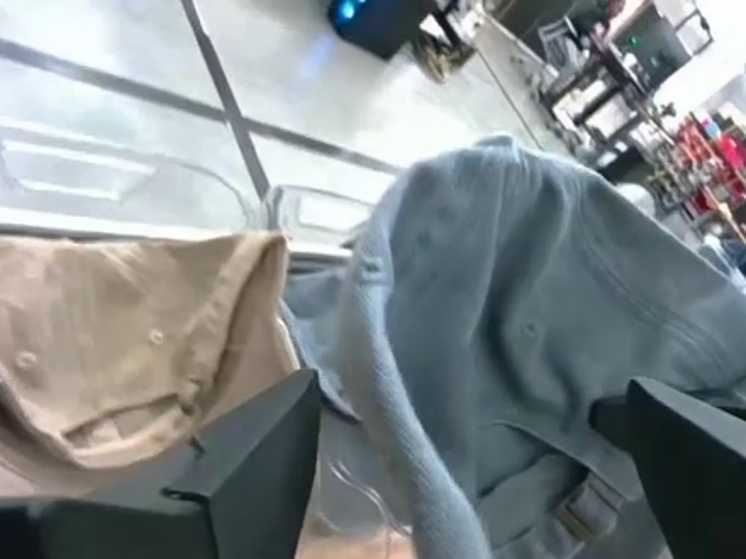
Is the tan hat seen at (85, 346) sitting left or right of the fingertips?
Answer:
left
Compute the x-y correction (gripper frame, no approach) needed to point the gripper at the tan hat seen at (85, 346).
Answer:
0.216 metres left and 0.070 metres down
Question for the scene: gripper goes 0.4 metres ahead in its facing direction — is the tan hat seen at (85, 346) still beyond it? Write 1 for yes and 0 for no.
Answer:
0
